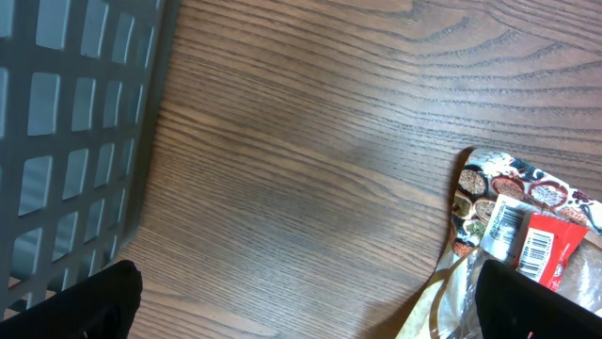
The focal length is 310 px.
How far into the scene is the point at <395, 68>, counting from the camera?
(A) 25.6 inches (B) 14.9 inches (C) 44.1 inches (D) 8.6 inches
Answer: (D) 8.6 inches
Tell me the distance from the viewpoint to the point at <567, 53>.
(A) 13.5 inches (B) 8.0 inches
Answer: (B) 8.0 inches
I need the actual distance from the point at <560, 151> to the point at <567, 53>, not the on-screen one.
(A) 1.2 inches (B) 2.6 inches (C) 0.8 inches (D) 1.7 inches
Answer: (B) 2.6 inches
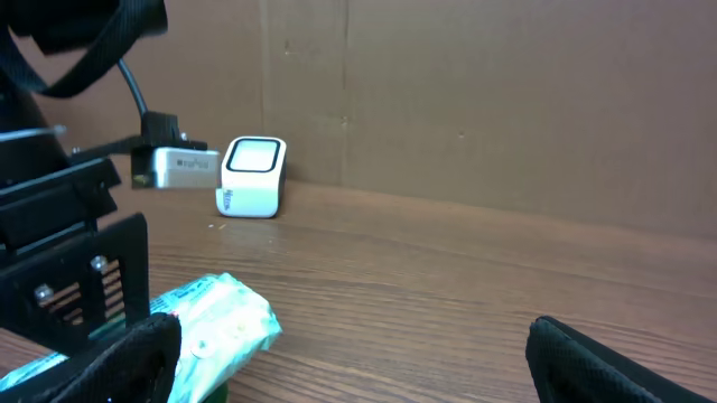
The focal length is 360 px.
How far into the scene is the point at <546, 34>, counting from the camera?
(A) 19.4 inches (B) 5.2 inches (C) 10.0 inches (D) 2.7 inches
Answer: (A) 19.4 inches
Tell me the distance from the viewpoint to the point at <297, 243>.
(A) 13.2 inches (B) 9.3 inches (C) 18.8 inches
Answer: (C) 18.8 inches
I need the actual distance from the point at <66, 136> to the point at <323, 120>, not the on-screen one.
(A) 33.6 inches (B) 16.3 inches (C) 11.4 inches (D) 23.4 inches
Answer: (D) 23.4 inches
